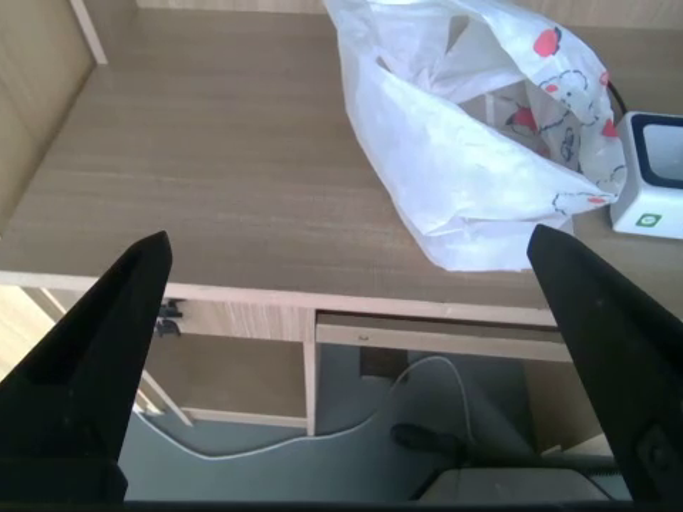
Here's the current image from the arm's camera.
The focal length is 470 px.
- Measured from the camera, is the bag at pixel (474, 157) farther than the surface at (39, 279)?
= No.
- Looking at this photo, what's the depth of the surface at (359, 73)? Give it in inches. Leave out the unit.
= 14.8
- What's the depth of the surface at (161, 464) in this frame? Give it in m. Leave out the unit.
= 0.979
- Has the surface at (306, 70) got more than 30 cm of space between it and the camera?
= Yes.
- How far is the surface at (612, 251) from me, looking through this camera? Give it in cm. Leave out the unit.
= 49.0
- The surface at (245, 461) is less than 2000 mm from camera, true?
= Yes.
